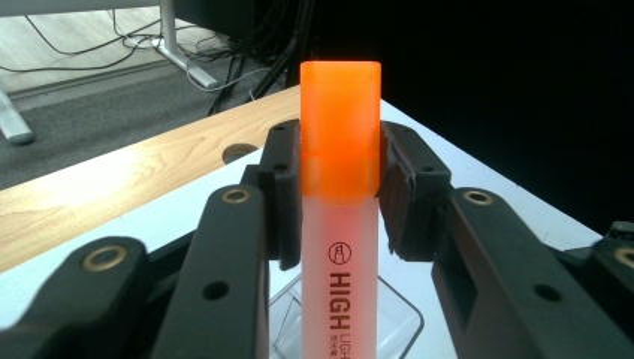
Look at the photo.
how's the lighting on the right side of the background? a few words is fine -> very dark, almost black
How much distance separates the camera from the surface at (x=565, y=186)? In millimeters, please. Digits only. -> 853
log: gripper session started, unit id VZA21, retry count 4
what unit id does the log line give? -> the unit id in the log line is VZA21.
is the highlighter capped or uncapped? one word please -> capped
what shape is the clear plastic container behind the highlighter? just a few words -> rectangular with rounded corners
